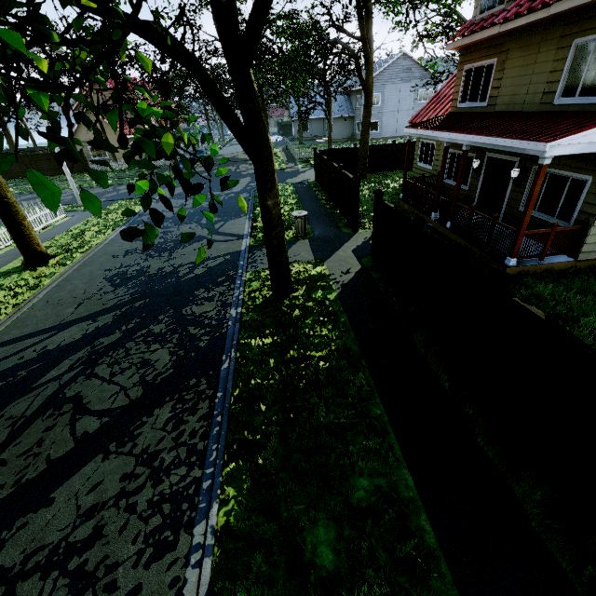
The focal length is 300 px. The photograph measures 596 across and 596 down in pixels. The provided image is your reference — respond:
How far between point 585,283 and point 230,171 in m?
28.5

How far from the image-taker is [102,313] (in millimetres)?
8805

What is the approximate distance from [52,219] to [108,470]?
1835 centimetres

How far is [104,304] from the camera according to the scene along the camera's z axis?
30.4ft

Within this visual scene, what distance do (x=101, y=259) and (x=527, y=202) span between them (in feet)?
48.6

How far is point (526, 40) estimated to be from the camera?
357 inches

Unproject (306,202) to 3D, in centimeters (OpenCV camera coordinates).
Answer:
(52, -557, 1738)

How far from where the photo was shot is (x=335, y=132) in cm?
4366

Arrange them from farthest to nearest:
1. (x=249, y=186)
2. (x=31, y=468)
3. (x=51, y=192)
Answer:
(x=249, y=186) → (x=31, y=468) → (x=51, y=192)

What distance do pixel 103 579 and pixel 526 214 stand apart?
1064cm

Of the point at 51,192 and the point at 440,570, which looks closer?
the point at 51,192

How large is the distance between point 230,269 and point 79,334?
4836 millimetres

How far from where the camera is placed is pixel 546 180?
8.96 meters

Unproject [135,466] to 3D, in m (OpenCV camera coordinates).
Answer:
(-2.63, 2.72, 4.82)

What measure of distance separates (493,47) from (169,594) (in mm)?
16289

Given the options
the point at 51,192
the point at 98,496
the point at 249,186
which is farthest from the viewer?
the point at 249,186

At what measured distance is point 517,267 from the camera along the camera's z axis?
8250mm

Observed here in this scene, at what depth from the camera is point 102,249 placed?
1348 centimetres

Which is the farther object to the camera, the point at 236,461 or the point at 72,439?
the point at 72,439

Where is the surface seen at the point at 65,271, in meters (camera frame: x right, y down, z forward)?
(-9.06, -1.03, 11.62)

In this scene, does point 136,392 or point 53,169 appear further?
point 53,169

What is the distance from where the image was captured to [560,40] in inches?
318

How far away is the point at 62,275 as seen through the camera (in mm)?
11398
